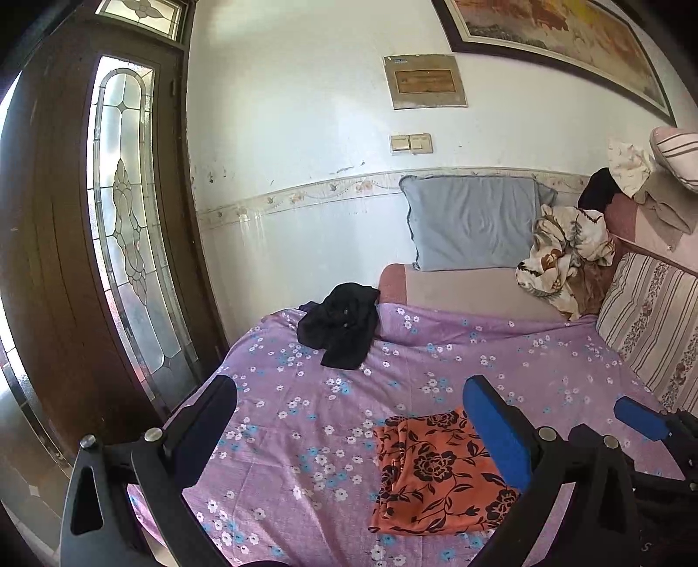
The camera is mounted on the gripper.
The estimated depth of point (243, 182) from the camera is 1131 millimeters.
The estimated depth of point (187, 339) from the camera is 1053 millimeters.
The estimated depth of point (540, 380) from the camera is 608 millimeters.
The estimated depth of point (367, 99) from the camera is 935 millimeters.
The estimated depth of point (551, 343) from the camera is 721 millimeters.
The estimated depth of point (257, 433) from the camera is 488 millimeters.
